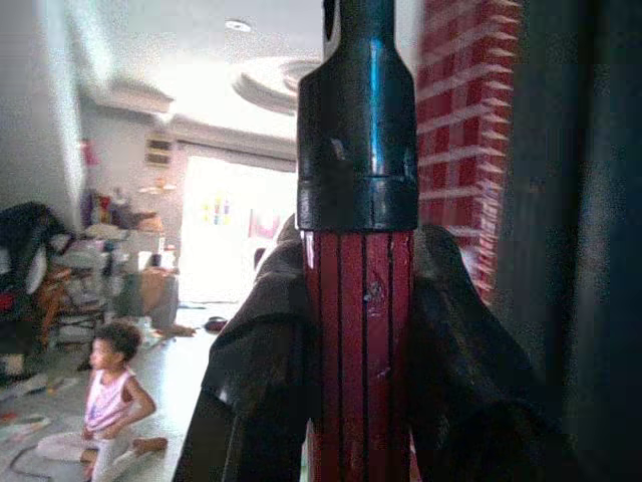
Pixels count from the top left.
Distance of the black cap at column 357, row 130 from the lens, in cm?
Roughly 6.5 centimetres.
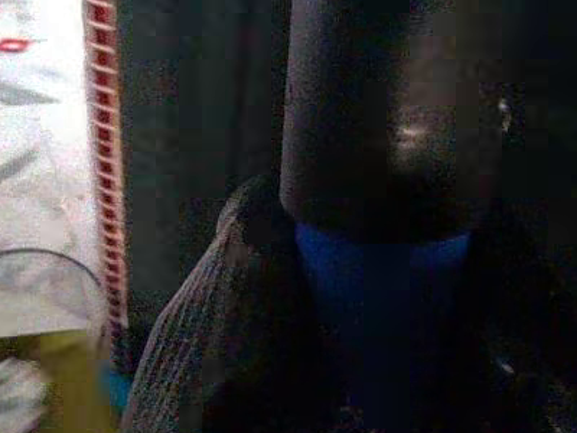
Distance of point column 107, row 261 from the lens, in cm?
Roughly 64.1 centimetres.
